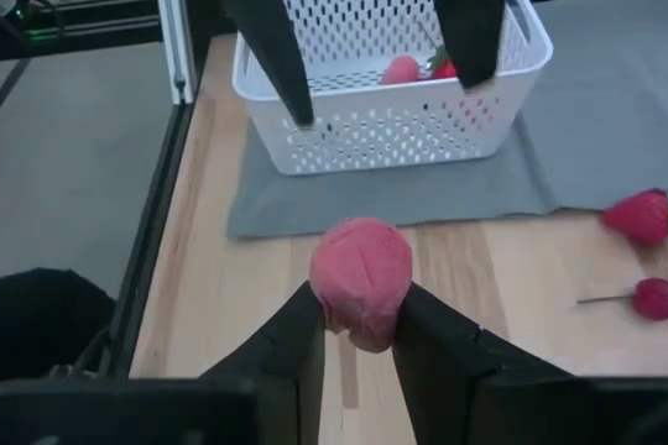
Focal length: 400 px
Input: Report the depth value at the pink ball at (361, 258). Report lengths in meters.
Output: roughly 0.090 m
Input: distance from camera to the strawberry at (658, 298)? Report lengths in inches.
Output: roughly 8.6 in
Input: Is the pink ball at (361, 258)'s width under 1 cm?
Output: nope
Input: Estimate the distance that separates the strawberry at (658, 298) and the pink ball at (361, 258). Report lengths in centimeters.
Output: roughly 22.2 cm
